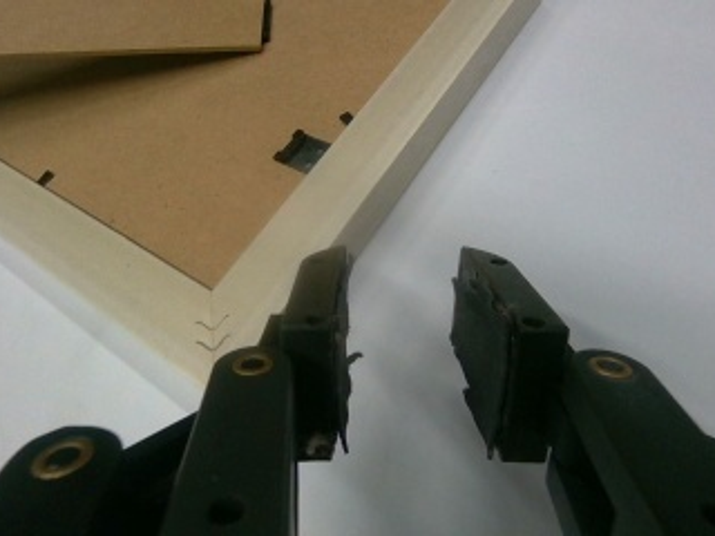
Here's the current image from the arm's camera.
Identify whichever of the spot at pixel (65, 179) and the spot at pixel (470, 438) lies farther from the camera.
The spot at pixel (65, 179)
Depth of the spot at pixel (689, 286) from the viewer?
13.3 centimeters
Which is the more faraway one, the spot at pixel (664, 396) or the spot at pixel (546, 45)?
The spot at pixel (546, 45)
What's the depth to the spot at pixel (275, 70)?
19.0 centimeters
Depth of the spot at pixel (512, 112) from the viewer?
17.5 centimeters
